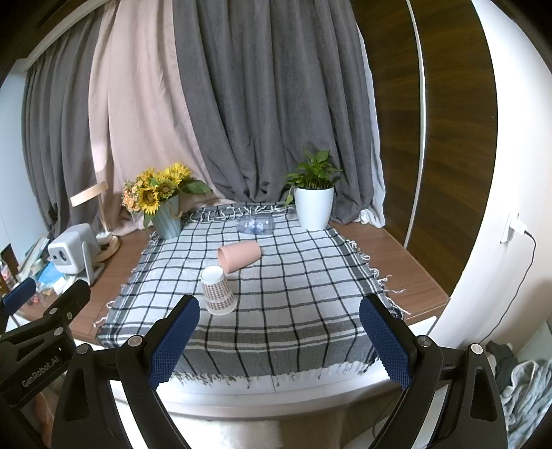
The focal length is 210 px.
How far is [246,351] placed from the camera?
367 mm

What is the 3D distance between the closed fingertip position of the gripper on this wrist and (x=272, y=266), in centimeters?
45.5

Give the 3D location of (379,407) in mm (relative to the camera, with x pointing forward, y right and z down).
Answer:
(619, 434, 737)

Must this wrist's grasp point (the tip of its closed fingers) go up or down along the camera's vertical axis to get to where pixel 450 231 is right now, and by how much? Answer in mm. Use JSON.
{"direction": "up", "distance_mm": 50}

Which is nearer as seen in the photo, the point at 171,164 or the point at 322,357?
the point at 322,357

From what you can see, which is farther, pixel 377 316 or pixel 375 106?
pixel 375 106

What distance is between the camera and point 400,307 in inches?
16.29

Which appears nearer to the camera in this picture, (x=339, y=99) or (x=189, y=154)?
(x=339, y=99)

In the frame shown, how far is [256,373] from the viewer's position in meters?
0.41

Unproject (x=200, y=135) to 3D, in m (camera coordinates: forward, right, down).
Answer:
(0.736, -0.314, -0.403)

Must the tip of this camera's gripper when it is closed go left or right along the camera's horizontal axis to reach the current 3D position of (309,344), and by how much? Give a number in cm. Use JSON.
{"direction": "right", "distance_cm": 5.8}

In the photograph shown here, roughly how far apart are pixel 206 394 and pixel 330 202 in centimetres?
73.7

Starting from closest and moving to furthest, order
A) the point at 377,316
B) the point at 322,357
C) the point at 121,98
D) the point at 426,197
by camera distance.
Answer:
the point at 377,316, the point at 322,357, the point at 426,197, the point at 121,98

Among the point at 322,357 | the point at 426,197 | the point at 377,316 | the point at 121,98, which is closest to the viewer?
the point at 377,316

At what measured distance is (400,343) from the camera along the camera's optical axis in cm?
6.6

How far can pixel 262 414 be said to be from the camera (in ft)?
1.90

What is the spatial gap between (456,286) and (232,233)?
733 mm

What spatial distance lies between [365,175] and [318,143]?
20.5cm

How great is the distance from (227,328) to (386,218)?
25.84 inches

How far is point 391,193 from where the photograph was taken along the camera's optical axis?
0.67 metres

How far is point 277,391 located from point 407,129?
861 mm

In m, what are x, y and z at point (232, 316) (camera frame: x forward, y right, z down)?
(0.430, -0.101, 0.171)

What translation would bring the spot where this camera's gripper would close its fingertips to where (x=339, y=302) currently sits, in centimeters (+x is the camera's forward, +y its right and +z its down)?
(31.8, 13.4, 11.0)

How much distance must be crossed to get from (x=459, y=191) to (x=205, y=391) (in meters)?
0.85

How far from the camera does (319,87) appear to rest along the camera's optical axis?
1.963 ft

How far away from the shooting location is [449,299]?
40.6 cm

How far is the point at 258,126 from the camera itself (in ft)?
2.34
